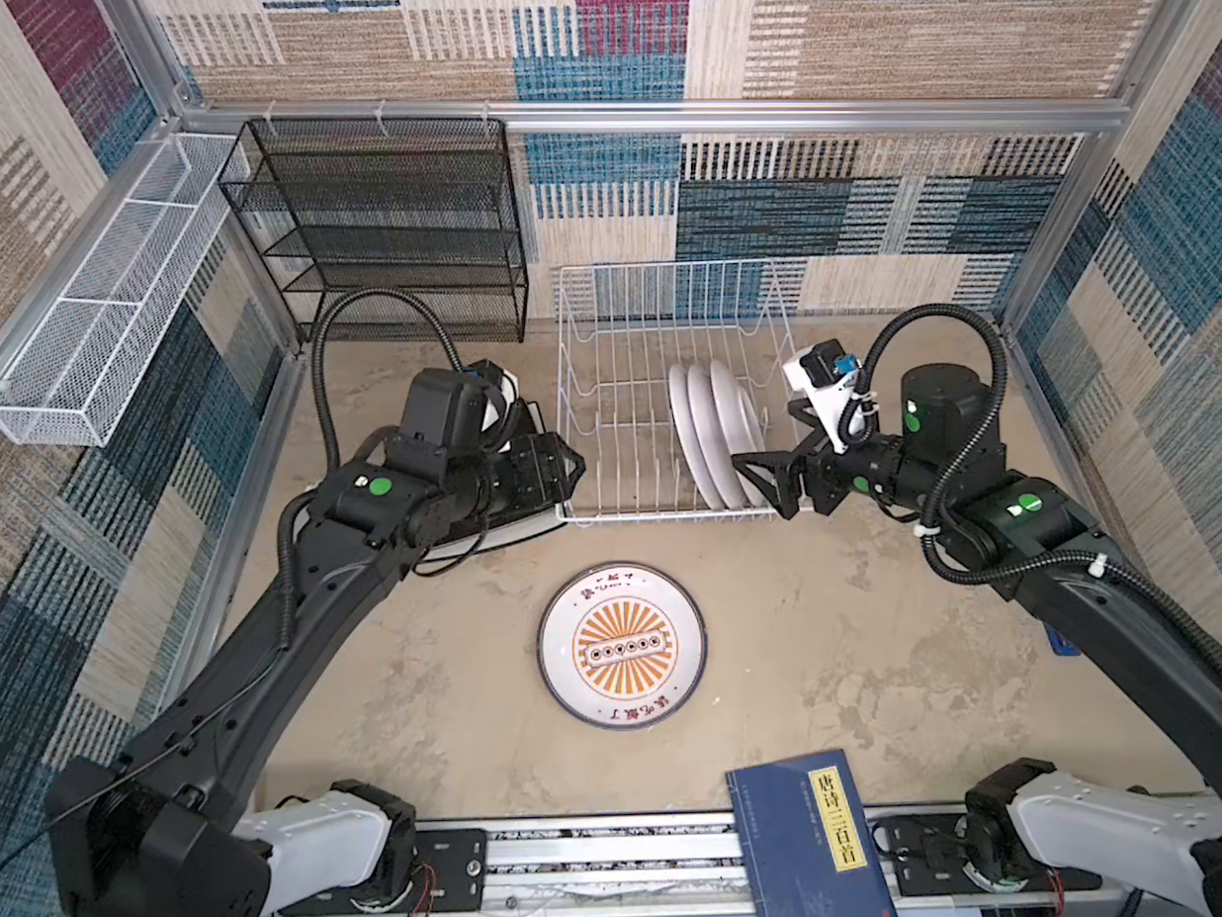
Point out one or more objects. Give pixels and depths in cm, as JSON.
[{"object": "black mesh shelf rack", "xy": [371, 229], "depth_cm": 111.7}]
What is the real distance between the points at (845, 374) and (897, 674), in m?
0.44
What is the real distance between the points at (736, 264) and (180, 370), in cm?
79.0
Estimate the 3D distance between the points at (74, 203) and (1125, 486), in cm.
130.2
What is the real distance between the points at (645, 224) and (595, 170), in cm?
11.6
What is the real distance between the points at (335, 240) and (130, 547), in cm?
50.7
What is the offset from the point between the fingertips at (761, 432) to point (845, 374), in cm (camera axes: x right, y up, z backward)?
5.0, 5.5, 11.5
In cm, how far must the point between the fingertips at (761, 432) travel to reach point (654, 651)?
31.3
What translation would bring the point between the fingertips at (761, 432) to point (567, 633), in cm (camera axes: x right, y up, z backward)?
-20.4, -24.6, -14.7
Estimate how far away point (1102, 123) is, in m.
0.96
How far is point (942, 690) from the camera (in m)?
0.86
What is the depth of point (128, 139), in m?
0.88
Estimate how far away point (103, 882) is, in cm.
41.7
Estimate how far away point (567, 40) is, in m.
0.90
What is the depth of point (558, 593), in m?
0.92
